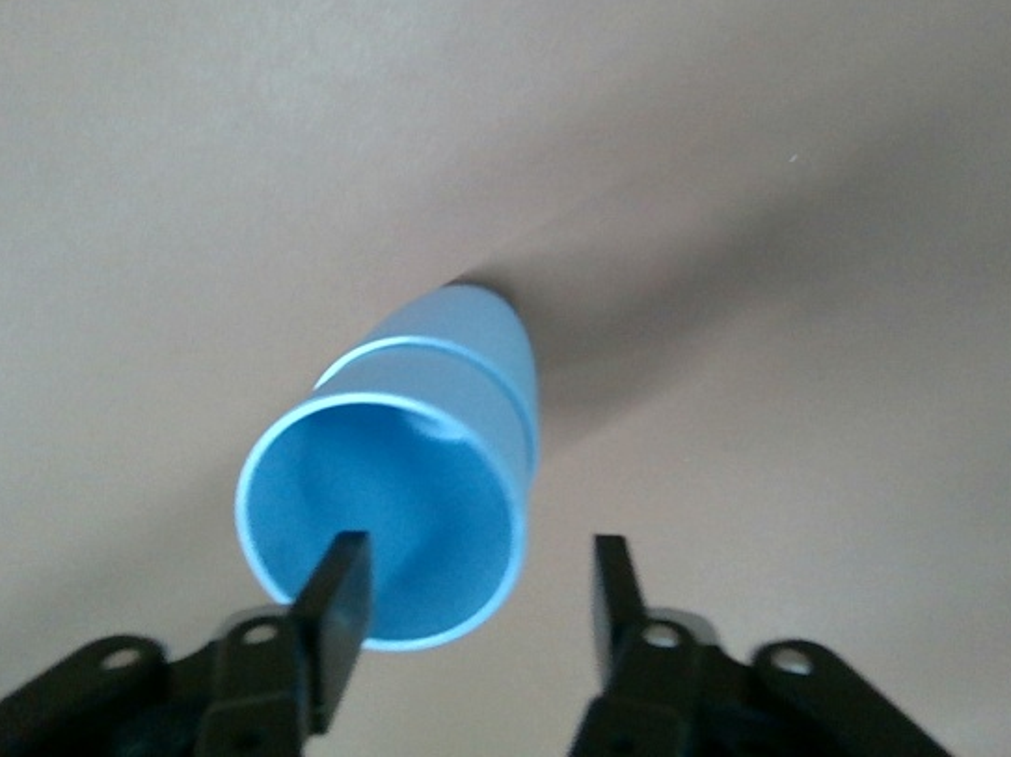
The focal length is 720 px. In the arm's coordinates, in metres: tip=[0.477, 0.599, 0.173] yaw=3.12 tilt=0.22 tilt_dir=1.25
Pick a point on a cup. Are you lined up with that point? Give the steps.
Cup: at (410, 445)
Where the gripper would land: (522, 368)
Offset right in the image: about -0.044 m
Offset up in the image: about -0.031 m
Image right, in the arm's axes = (cos(yaw), sin(yaw)) = (cos(3.12), sin(3.12)) = (-1.000, 0.022)
Image up, in the arm's axes = (-sin(yaw), cos(yaw)) = (-0.022, -1.000)
Move = offset right * image right + offset up * image up = -0.044 * (-1.000, 0.022) + (-0.031) * (-0.022, -1.000) = (0.045, 0.030) m
Goal = tip + move = (0.477, 0.599) + (0.045, 0.030) = (0.522, 0.629) m
Distance to move = sqrt(0.045^2 + 0.030^2) = 0.054 m
Lined up (within 0.02 m)? 0.054 >= 0.02, so no
